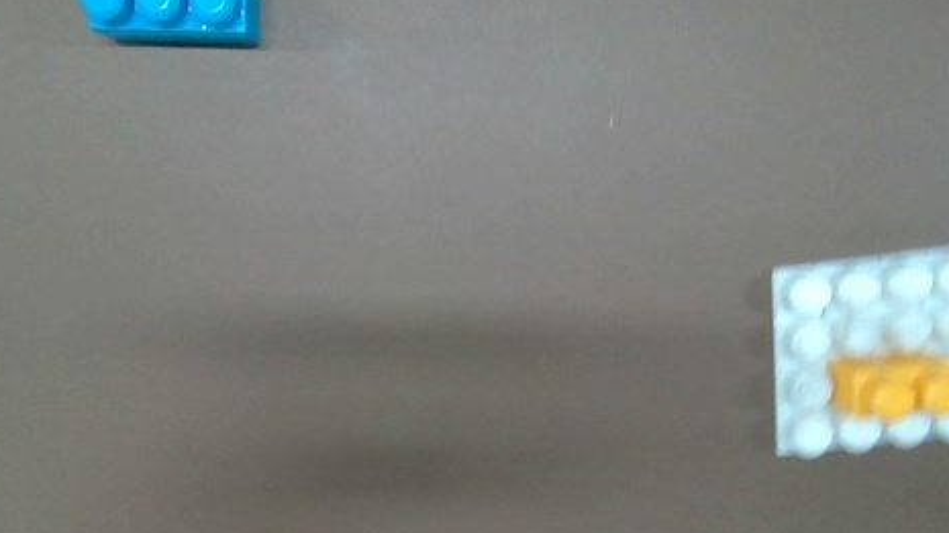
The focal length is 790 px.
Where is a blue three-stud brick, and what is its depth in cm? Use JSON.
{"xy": [135, 9], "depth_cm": 45.8}
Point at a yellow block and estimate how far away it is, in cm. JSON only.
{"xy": [888, 386], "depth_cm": 48.1}
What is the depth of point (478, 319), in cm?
52.9
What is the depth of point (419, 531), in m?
0.564
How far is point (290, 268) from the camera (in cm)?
52.6
